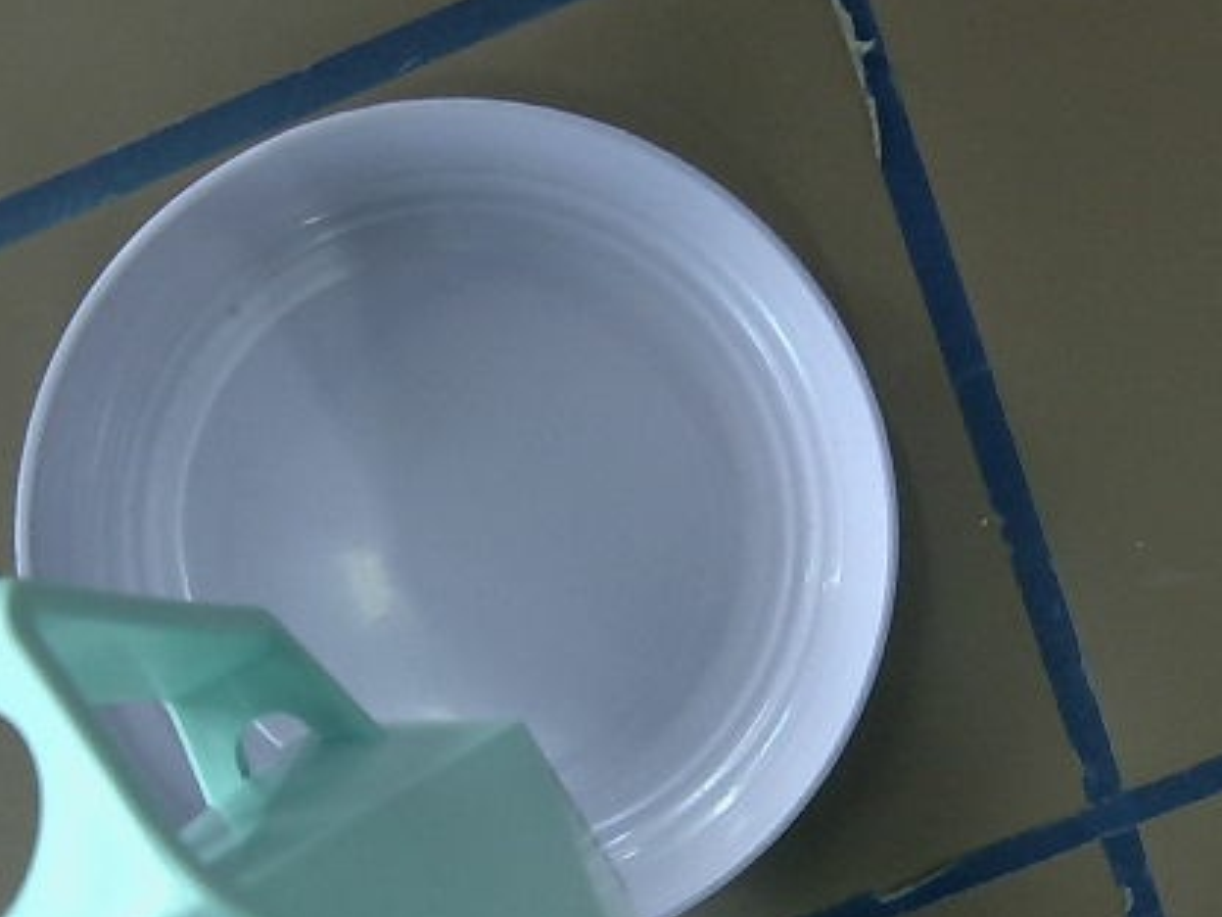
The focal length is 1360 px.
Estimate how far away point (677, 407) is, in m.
0.33
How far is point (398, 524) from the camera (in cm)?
33.1
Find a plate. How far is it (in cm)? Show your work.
Location: (459, 386)
Edges: (130, 241), (877, 664)
Span in pixels = sqrt((877 - 130)^2 + (664 - 241)^2) = 858 px
True span ≈ 19.2 cm
Depth = focal length * true span / span in pixels = 1360 * 19.2 / 858 = 30.4 cm
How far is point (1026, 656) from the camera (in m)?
0.34
